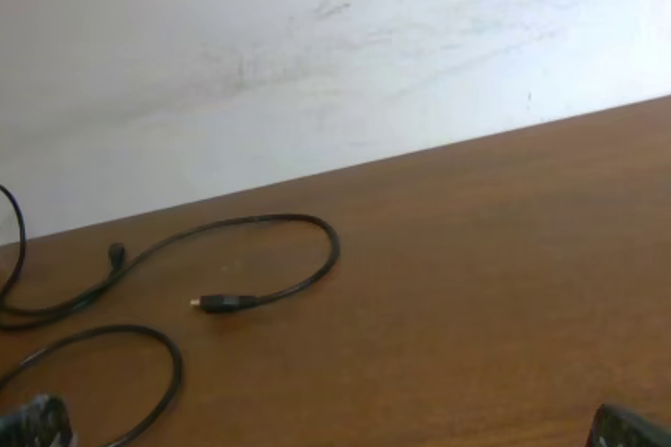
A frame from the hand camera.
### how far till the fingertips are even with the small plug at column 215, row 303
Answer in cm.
29.3 centimetres

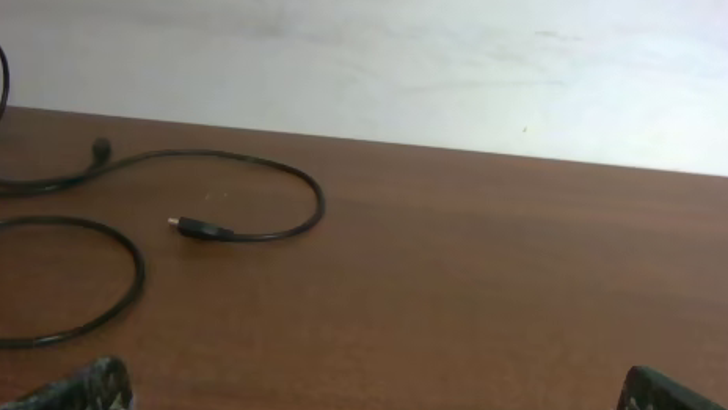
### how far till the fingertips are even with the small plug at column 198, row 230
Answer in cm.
29.0 centimetres

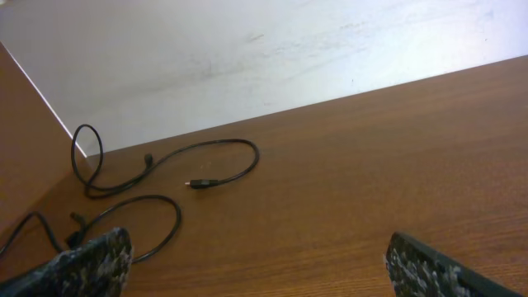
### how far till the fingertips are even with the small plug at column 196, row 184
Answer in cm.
29.0 centimetres

